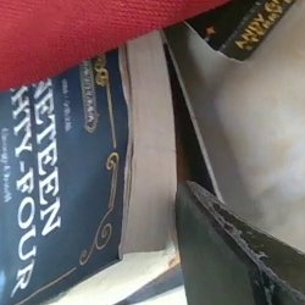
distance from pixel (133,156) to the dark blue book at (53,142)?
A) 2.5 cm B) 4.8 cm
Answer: B
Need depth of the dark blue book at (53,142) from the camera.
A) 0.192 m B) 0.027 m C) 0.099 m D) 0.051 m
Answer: A
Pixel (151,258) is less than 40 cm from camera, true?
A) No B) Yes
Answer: B
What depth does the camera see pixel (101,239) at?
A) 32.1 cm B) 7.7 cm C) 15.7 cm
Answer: C
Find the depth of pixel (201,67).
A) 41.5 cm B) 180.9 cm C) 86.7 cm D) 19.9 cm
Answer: D
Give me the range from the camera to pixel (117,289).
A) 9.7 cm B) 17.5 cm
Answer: B
